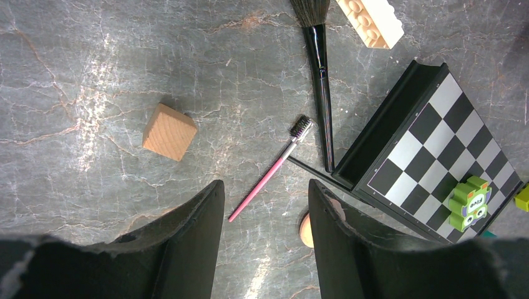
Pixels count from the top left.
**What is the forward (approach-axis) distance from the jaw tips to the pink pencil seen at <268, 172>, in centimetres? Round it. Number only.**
8

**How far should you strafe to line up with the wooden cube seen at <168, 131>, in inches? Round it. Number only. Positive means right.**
-3

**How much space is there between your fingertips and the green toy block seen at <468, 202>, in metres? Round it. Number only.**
0.33

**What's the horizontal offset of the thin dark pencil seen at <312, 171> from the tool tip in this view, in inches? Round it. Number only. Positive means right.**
2

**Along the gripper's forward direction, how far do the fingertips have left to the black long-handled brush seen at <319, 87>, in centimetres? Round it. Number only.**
12

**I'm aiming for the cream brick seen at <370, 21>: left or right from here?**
right

